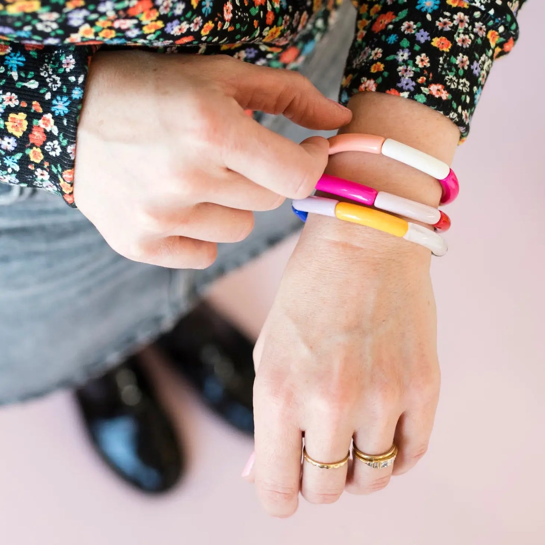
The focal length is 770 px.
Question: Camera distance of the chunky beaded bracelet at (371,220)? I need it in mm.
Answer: 332 millimetres

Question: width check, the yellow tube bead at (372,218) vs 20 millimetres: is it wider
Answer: no

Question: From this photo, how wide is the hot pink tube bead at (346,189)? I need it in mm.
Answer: 8 millimetres

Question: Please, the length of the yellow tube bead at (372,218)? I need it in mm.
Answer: 32 millimetres

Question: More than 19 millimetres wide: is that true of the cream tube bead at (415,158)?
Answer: no

